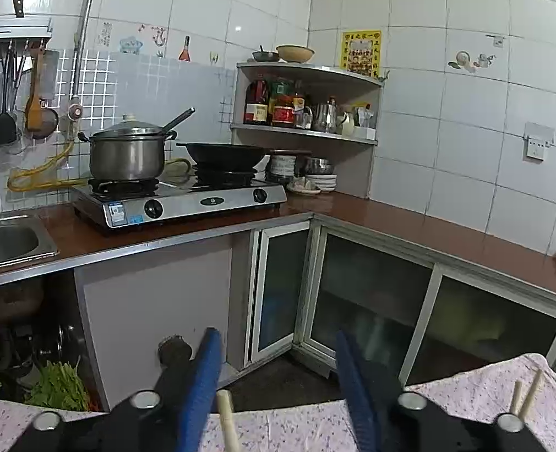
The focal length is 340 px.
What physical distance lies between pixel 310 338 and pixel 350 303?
11.14 inches

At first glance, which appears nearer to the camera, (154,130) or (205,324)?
(154,130)

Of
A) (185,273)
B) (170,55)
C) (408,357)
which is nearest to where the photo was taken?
(185,273)

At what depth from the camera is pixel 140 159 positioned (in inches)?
37.63

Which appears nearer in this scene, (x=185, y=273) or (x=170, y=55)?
(x=185, y=273)

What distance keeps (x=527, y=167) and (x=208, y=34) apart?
63.36 inches

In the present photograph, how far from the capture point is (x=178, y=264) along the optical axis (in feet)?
3.312

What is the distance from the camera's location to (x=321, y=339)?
147.4 cm

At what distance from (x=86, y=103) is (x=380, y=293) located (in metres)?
1.362

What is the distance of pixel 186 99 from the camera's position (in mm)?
1457

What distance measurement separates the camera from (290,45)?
148.2 centimetres

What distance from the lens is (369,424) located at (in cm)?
7.0

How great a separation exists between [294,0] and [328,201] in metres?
1.277

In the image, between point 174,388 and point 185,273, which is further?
point 185,273

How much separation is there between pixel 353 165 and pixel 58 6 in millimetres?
1652

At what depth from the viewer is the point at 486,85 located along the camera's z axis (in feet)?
4.275

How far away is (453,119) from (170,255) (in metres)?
1.408

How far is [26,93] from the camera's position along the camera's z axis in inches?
34.57

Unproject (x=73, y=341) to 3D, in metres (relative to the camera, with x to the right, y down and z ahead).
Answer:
(-0.632, 0.343, 0.866)

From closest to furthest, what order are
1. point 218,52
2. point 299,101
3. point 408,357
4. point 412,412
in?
point 412,412, point 408,357, point 218,52, point 299,101

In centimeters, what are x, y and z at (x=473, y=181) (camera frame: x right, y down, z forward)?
(93.2, -23.0, 143.2)

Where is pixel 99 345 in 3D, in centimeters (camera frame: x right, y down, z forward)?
(-50.1, 32.5, 81.4)

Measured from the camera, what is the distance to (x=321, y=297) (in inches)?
56.91
